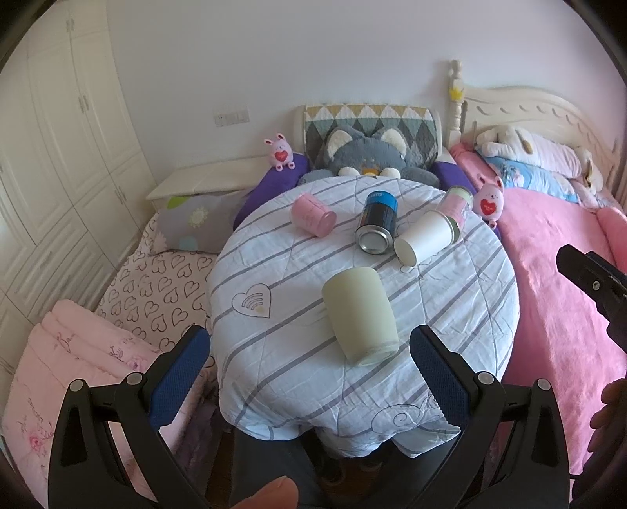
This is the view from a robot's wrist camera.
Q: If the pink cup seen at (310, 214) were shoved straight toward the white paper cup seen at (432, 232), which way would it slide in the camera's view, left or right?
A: right
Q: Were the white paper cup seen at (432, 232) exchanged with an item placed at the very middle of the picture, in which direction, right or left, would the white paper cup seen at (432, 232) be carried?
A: left
